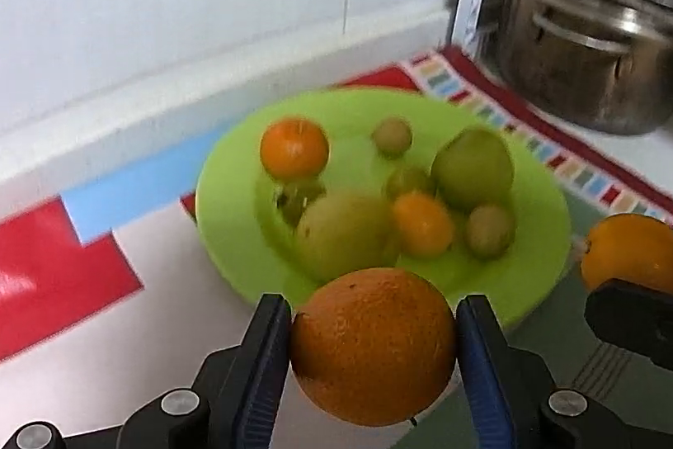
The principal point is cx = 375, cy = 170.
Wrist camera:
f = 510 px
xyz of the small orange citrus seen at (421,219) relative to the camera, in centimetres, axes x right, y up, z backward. (2.6, -2.1, -26.2)
